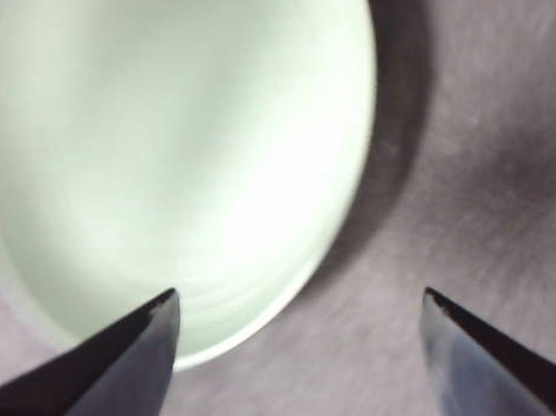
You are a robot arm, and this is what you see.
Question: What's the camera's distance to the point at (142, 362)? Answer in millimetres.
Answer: 105 mm or so.

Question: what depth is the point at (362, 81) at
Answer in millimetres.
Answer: 187 mm or so.

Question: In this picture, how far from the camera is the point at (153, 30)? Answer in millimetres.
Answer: About 255 mm from the camera.

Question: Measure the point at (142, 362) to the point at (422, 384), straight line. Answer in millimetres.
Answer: Estimated: 111 mm.

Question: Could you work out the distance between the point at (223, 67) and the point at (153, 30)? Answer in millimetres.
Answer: Approximately 49 mm.

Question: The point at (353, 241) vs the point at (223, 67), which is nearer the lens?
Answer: The closer one is the point at (353, 241).

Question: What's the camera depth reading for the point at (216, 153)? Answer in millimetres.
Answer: I'd say 230 mm.

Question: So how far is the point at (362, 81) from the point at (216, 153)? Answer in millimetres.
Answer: The distance is about 73 mm.

